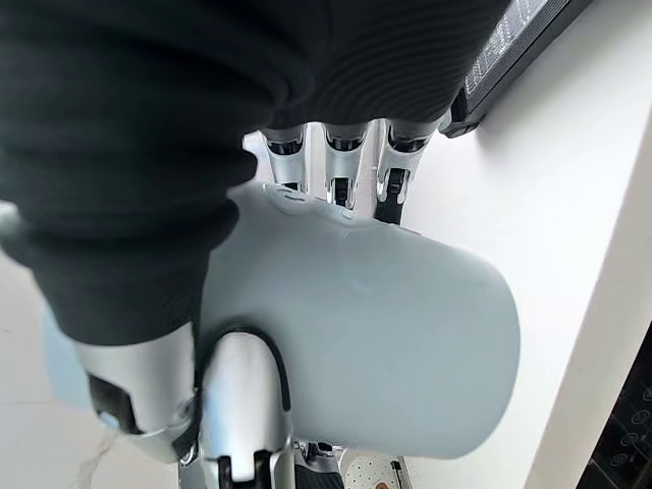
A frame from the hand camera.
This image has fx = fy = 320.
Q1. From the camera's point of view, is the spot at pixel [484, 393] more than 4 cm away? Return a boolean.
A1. true

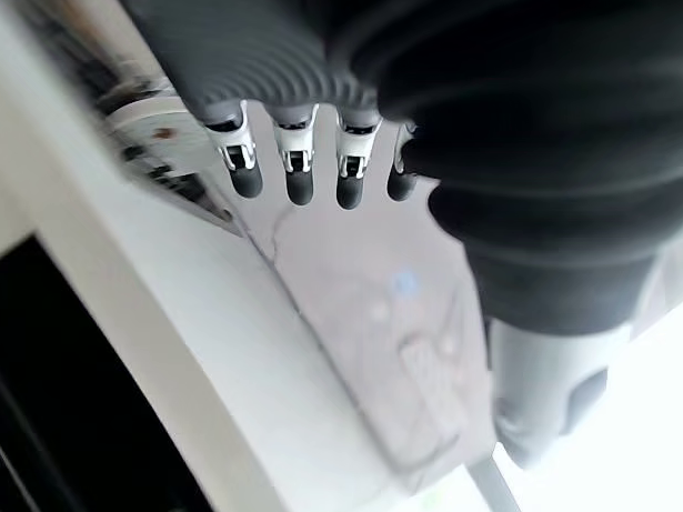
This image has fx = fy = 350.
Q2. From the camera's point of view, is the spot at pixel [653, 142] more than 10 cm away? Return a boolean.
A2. false

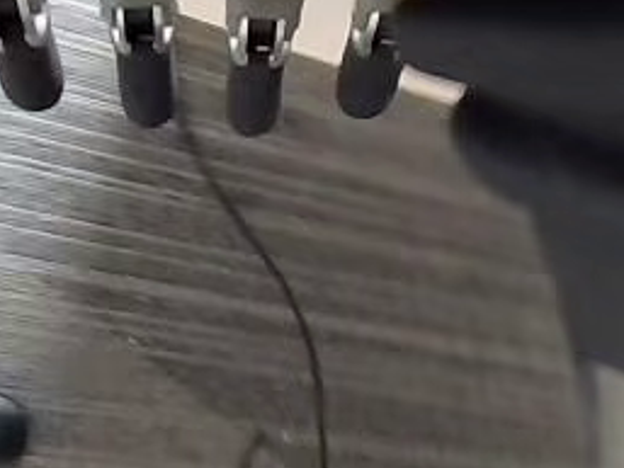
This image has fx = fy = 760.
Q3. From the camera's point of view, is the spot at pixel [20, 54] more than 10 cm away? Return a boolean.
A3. true

